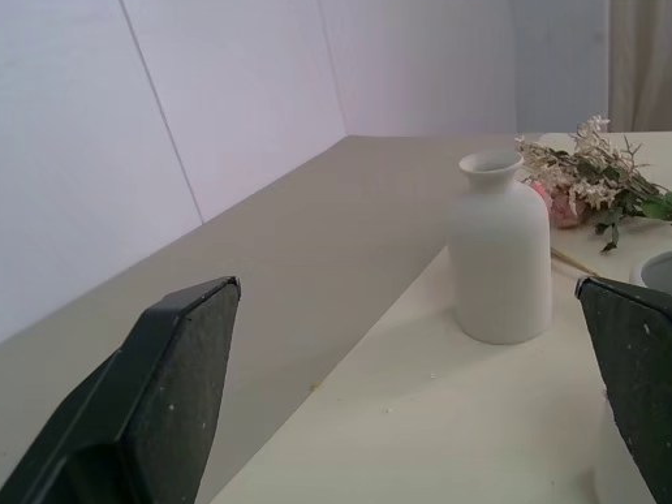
**Who's closer to the camera, pixel (197, 462) or pixel (1, 350)?**
pixel (197, 462)

**What depth does the camera see pixel (8, 64) at?**
~60.1 centimetres

**Given 20 centimetres, is pixel (637, 418) nearer the camera than that? Yes or no?**
yes

**How far back from the lens is pixel (117, 492)?**
~6.2 centimetres

**Tell me which of pixel (397, 149) and pixel (150, 225) is more distant from the lens.**
pixel (397, 149)

